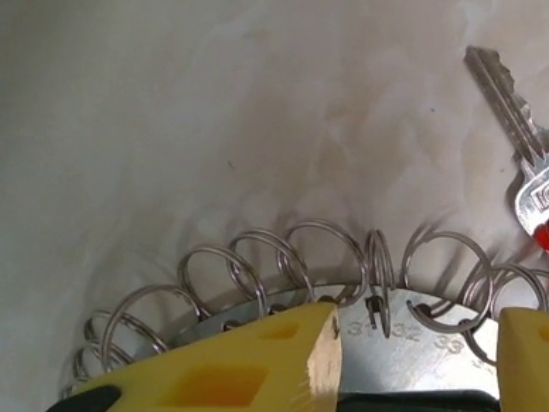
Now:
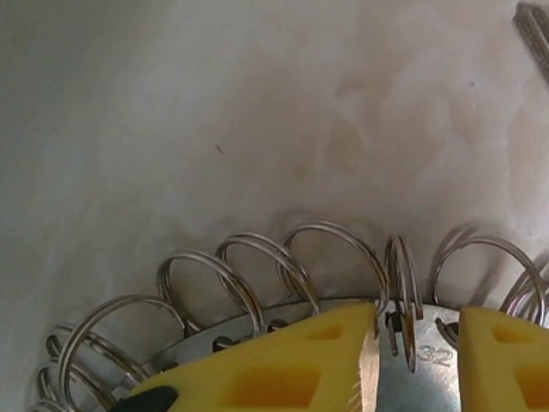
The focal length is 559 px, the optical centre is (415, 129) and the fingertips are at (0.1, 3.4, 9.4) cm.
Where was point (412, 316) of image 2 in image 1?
[387, 299]
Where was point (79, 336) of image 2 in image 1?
[115, 319]
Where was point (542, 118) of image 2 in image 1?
[489, 136]
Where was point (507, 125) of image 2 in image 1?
[461, 142]
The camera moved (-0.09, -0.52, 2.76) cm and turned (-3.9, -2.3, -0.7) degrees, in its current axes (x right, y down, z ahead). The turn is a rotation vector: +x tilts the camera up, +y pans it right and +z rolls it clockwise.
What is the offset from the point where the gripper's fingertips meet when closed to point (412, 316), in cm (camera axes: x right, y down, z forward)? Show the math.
Same point in image 1: (387, 299)
Lens distortion: small
With the camera's turn undone = (387, 299) rotated by (3.9, 2.3, 0.7) degrees = (408, 258)
Parallax in y = 258 - 316 = -58 px
Pixels from centre = 258 - 129 = 129 px
Depth = (focal length * move down - pixels from centre * move ahead) / parallax = (559 * (-0.52) - 129 * 2.76) / (-58) = (-290.68 - 356.04) / (-58) = -646.72 / (-58) = 11.2 cm
Right of the camera = (x - centre x) * depth / focal length = (412 - 415) * 11.2 / 559 = -0.1 cm
Down from the camera = (y - centre y) * depth / focal length = (316 - 129) * 11.2 / 559 = 3.7 cm
From the fingertips = (right, down, depth) - fingertips = (-0.1, 3.7, 11.2) - (0.1, 3.4, 9.4) = (-0.2, 0.3, 1.8) cm
Between the fingers? maybe
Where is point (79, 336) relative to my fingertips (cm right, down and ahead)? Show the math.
Same point in image 1: (115, 319)
Lens distortion: small
With the camera's turn undone = (115, 319) rotated by (3.9, 2.3, 0.7) degrees = (147, 271)
Parallax in x = 147 - 79 = 68 px
Pixels from centre = 147 - 415 = -268 px
Depth = (focal length * move right - pixels from centre * move ahead) / parallax = (559 * (-0.09) - (-268) * 2.76) / 68 = (-50.31 - (-739.68)) / 68 = 689.37 / 68 = 10.1 cm
Right of the camera = (x - centre x) * depth / focal length = (79 - 415) * 10.1 / 559 = -6.1 cm
Down from the camera = (y - centre y) * depth / focal length = (336 - 129) * 10.1 / 559 = 3.7 cm
From the fingertips = (right, down, depth) - fingertips = (-6.1, 3.7, 10.1) - (0.1, 3.4, 9.4) = (-6.2, 0.3, 0.7) cm
Between the fingers? no
